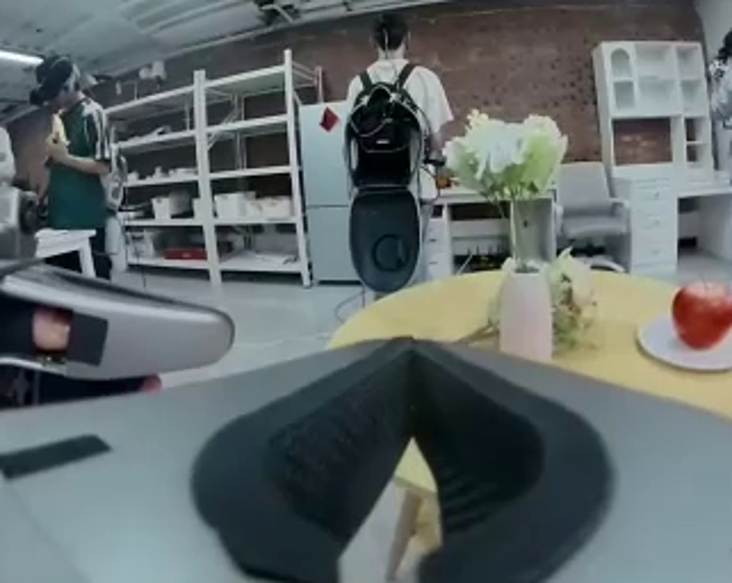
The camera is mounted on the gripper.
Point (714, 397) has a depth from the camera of twenty-five centimetres.
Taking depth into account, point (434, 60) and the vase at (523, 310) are two hundred ninety-seven centimetres apart.
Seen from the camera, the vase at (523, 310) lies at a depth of thirty-four centimetres.
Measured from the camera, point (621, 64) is one hundred eighty-six centimetres away.
